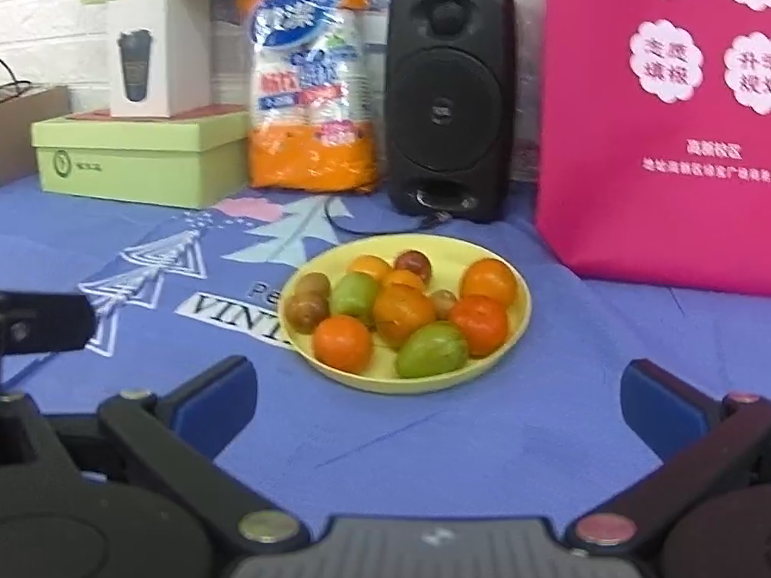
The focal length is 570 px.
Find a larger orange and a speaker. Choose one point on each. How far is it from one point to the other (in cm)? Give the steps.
Larger orange: pixel (492, 278), depth ~ 40.9 cm
Speaker: pixel (449, 95), depth ~ 52.4 cm
Difference across the image ~ 16.1 cm
Depth difference = 52.4 - 40.9 = 11.5 cm
Distance = sqrt(difference across the image**2 + depth difference**2) = sqrt(16.1**2 + 11.5**2) = 19.8 cm
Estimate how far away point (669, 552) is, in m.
0.050
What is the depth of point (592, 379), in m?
0.355
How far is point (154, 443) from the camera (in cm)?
6.9
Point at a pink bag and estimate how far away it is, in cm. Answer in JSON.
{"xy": [701, 91], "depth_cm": 44.8}
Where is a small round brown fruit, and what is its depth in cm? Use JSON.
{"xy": [308, 310], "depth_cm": 39.6}
